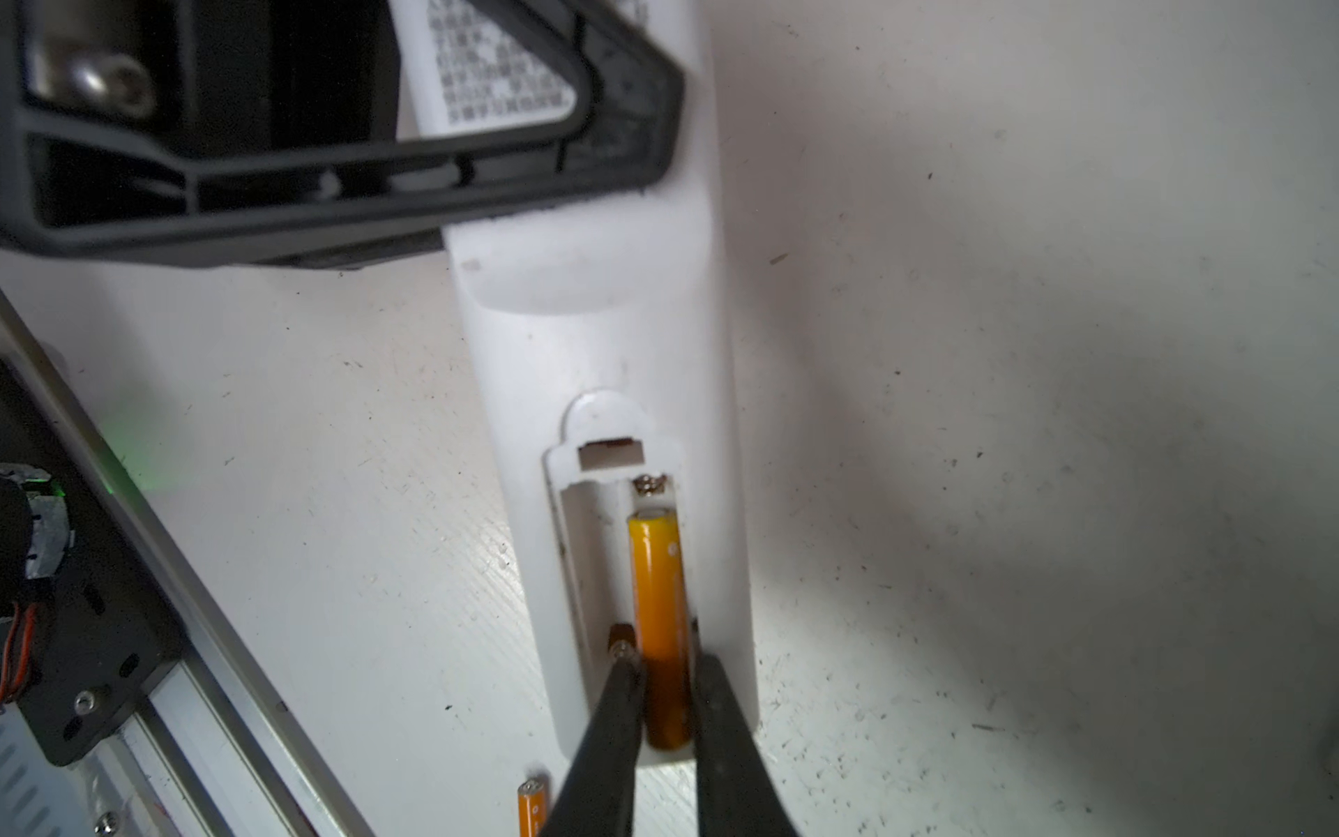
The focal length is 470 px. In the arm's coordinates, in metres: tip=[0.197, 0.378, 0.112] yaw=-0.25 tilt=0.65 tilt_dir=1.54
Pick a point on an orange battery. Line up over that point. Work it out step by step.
Orange battery: pixel (671, 727)
Going straight down, the gripper lands at: (662, 680)
Offset right in the picture ≈ 0.003 m
Offset up in the picture ≈ -0.008 m
Picture right, in the arm's axes = (cos(yaw), sin(yaw)) = (cos(-0.25), sin(-0.25)) = (0.969, -0.247)
Picture up, in the arm's axes = (-sin(yaw), cos(yaw)) = (0.247, 0.969)
Move = offset right × picture right + offset up × picture up = 0.003 × (0.969, -0.247) + (-0.008) × (0.247, 0.969) = (0.001, -0.008) m
New position = tip + move = (0.197, 0.378) + (0.001, -0.008) = (0.198, 0.370) m
Distance to move = √(0.001² + (-0.008)²) = 0.008 m
Lined up already (within 0.02 m)? 0.008 < 0.02, so yes
